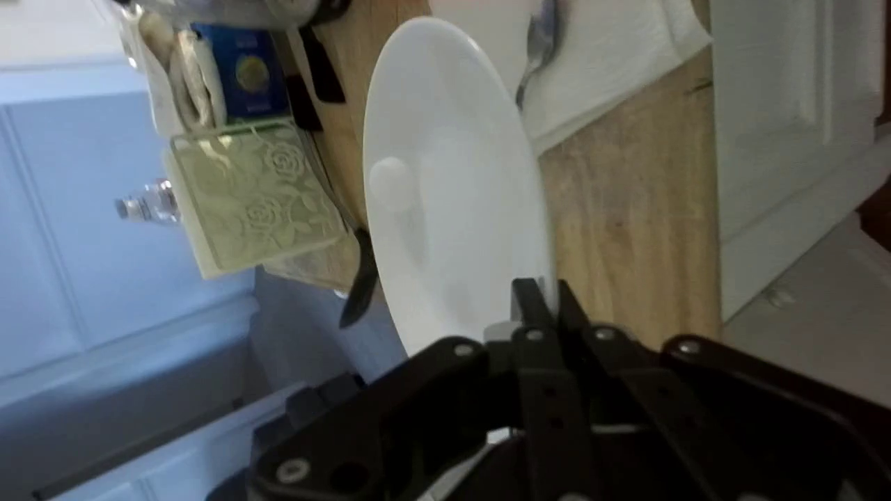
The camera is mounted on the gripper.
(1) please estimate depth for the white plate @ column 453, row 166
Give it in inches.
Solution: 8.1 inches.
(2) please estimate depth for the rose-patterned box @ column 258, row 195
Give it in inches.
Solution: 23.2 inches.
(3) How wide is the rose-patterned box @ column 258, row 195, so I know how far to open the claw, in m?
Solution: 0.166 meters.
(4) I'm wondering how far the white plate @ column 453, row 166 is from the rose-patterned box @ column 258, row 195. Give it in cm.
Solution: 44.3 centimeters.
